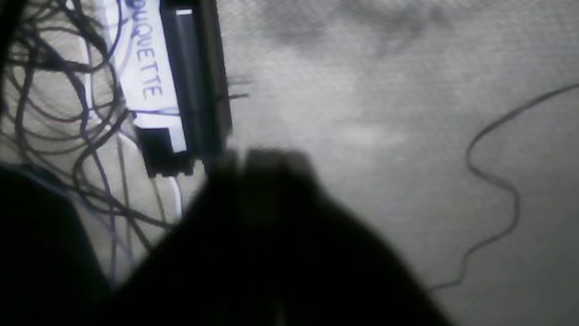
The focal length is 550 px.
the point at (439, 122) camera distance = 75 cm
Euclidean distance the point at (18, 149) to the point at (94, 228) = 16 cm
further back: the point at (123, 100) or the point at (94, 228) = the point at (94, 228)
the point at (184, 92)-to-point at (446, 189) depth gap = 11 cm
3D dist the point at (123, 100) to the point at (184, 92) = 10 cm
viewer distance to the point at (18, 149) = 77 cm
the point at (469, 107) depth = 74 cm
